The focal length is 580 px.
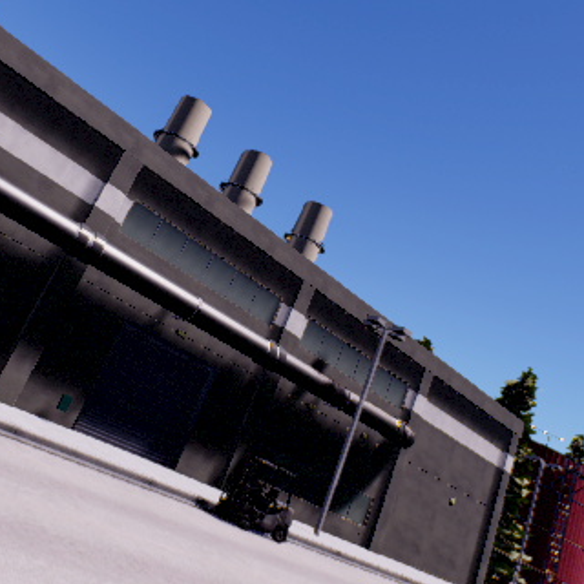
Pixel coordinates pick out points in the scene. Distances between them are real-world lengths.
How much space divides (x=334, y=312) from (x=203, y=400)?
8.60m

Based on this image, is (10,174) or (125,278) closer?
(10,174)

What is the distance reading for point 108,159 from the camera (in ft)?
69.4

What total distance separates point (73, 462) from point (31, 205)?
8025mm

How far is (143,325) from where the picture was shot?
75.4ft

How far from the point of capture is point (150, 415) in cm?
2397

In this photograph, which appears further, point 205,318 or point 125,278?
point 205,318

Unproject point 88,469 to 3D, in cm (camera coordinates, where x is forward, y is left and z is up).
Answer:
(1705, 593, -501)

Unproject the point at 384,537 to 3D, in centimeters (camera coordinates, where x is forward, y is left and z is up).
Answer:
(3452, -455, -1272)

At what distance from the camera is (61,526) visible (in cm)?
1042

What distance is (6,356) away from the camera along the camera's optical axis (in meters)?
19.4

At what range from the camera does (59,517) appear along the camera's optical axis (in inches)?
429

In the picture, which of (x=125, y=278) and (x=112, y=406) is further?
(x=112, y=406)

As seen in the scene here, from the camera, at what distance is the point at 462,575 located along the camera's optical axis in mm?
40030

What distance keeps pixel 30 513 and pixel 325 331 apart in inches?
832

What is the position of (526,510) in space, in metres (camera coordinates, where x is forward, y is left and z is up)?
(53.54, -18.31, -16.95)

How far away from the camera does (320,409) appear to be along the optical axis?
30335 mm

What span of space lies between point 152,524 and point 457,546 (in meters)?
29.7

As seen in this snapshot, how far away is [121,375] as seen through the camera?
22.9 m

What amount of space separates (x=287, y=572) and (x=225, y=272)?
1218cm

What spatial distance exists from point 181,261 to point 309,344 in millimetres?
8545

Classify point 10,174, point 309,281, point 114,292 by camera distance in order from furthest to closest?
point 309,281
point 114,292
point 10,174

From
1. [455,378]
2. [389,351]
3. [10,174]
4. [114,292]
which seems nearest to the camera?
[10,174]
